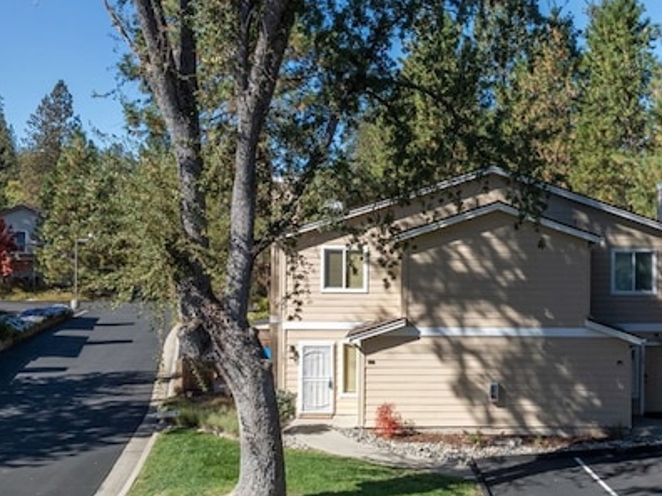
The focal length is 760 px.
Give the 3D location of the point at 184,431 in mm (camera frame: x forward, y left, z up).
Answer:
(16188, 3111, -3918)

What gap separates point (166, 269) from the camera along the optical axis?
10.5 meters

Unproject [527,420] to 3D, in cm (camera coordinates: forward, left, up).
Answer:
(1837, -481, -421)

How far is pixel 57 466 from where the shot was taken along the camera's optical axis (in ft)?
43.4

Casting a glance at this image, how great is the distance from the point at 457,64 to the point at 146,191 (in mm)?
5564

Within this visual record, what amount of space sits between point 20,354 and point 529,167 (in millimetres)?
21136

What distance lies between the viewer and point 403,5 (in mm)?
11291

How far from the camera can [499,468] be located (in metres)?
14.9

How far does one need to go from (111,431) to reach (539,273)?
10.6 m

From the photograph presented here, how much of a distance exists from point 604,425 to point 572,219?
5504mm

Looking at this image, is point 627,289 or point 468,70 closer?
point 468,70

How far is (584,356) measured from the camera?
18436 millimetres

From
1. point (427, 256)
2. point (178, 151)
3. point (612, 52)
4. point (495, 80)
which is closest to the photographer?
point (178, 151)

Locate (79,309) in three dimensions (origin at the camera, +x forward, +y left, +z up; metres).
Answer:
(46.21, 15.23, -3.75)

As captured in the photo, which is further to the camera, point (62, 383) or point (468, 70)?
point (62, 383)

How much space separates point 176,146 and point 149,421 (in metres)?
8.65

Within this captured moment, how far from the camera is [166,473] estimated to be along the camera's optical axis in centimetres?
1272

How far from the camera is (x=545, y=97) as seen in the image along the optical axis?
35171 millimetres

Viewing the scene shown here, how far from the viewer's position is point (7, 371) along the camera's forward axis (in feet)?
76.6

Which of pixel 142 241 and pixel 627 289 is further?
pixel 627 289

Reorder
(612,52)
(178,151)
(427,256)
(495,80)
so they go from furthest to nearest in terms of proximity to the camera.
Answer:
(612,52) → (427,256) → (495,80) → (178,151)

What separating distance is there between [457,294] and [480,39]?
288 inches

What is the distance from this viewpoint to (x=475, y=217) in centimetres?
1841
